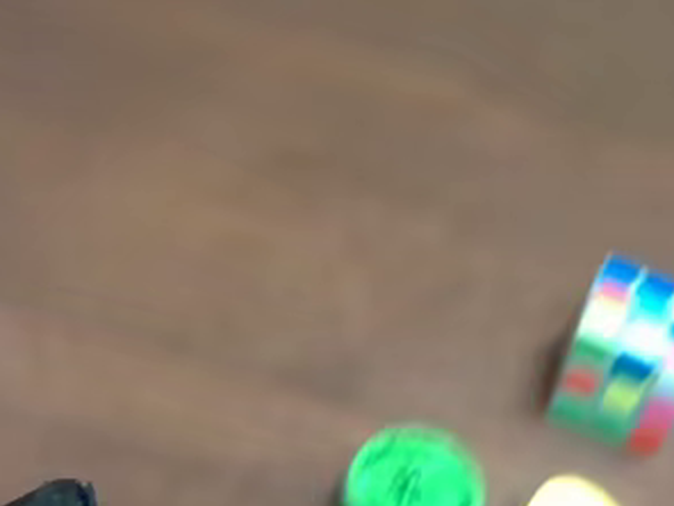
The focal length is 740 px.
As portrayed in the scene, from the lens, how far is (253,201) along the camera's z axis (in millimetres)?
441

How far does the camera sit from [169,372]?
334 mm

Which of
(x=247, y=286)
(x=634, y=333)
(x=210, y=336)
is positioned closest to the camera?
(x=634, y=333)

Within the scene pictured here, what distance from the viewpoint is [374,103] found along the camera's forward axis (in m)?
0.56

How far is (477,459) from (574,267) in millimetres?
166

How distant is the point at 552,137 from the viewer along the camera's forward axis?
1.843 feet

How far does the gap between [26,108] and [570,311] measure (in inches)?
13.68

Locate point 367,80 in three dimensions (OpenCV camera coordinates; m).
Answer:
(0.026, -0.135, 0.588)

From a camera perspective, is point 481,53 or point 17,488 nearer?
point 17,488

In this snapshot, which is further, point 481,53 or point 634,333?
point 481,53

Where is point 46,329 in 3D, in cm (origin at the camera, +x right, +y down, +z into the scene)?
(-12.4, 3.3, 34.5)

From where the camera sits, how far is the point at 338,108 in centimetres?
54.4

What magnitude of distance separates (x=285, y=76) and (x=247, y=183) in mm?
148

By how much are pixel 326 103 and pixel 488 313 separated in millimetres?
227

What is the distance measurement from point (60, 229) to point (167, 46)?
0.743 feet

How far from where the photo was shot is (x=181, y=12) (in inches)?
24.79

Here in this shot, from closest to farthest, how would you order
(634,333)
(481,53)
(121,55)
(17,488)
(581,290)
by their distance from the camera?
(17,488), (634,333), (581,290), (121,55), (481,53)

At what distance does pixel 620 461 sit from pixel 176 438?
0.634 feet

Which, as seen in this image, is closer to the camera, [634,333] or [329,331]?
[634,333]

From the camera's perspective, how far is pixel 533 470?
1.028ft

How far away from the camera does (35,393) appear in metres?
0.32

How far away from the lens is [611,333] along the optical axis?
0.30m

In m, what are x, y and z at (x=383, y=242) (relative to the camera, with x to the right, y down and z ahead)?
(0.028, -0.006, 0.426)
